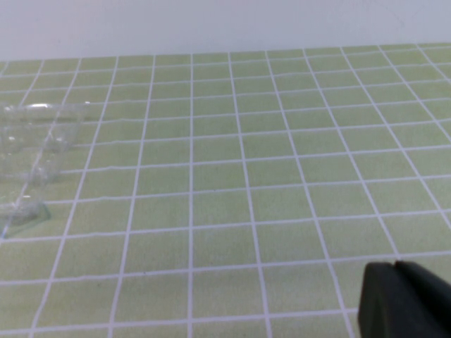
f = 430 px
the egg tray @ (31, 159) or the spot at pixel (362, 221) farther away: The egg tray @ (31, 159)
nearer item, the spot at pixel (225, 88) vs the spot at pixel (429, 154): The spot at pixel (429, 154)
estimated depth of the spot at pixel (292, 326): 27.4 cm
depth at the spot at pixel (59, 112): 45.8 cm
